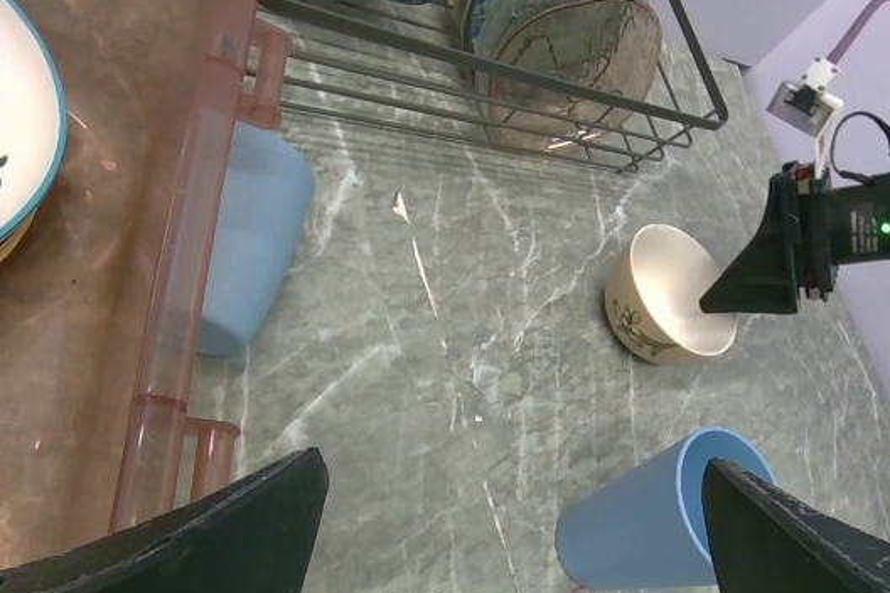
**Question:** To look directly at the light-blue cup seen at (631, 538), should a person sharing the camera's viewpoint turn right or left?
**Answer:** right

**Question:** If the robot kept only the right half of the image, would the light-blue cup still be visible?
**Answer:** yes

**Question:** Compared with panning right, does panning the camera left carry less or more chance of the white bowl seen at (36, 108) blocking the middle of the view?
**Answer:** more

